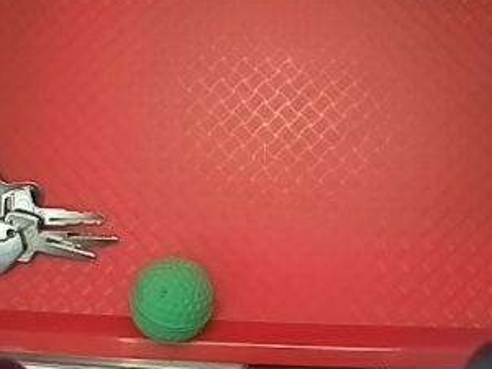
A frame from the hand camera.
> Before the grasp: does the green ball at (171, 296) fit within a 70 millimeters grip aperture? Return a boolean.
true
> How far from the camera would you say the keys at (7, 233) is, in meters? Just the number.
0.285
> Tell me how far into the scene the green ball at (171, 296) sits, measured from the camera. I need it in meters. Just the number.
0.260
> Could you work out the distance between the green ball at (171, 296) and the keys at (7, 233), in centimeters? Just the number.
9.8
